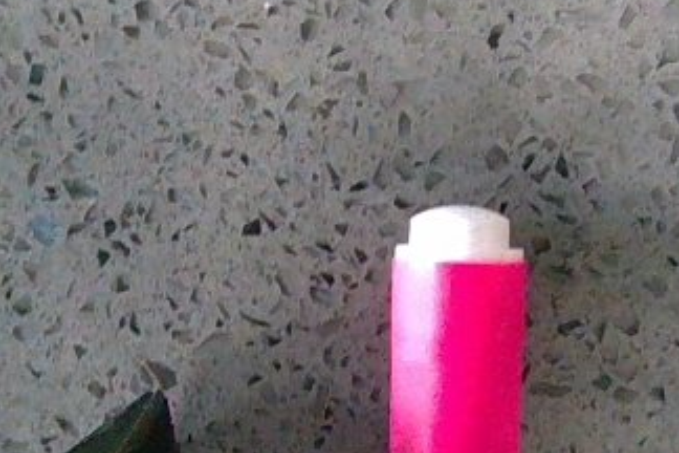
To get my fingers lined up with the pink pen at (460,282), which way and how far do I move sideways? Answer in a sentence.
The arm's lateral step to align the jaws with the pink pen is 0.2 inches left.
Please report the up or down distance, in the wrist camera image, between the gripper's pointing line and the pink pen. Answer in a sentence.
From the hand camera's perspective, the pink pen is offset from the gripper centerline by 0.8 inches up.
